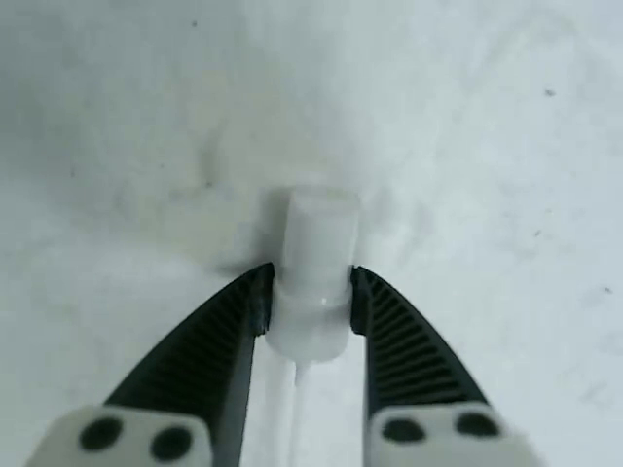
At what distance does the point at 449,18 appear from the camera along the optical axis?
117 millimetres

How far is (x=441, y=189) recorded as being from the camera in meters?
0.138

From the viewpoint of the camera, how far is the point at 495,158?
0.134 m

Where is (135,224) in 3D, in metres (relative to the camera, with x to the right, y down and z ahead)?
(-0.058, -0.003, 0.137)

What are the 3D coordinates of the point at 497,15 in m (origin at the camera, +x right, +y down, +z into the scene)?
(0.047, -0.058, 0.117)

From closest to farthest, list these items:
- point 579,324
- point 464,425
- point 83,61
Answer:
point 464,425, point 83,61, point 579,324

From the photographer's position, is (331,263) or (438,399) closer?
(438,399)

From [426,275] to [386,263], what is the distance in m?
0.015

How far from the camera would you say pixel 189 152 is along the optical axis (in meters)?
0.128

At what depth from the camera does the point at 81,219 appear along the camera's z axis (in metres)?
0.135

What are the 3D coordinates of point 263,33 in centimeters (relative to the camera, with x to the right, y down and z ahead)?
(-1.5, -5.3, 11.6)

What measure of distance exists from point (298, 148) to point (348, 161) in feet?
0.051

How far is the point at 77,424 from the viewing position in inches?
2.94

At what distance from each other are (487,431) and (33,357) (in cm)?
15.2

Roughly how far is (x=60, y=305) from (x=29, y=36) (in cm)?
8.4

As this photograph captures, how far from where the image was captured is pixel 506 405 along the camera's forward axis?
0.181 metres

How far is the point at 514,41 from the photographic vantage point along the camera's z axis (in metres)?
0.120

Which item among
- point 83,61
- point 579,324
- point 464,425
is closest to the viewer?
point 464,425

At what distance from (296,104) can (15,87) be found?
2.88 inches

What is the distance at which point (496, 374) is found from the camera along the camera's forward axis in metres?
0.173

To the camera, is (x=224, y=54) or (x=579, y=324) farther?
(x=579, y=324)

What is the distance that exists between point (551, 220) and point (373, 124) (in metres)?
0.069
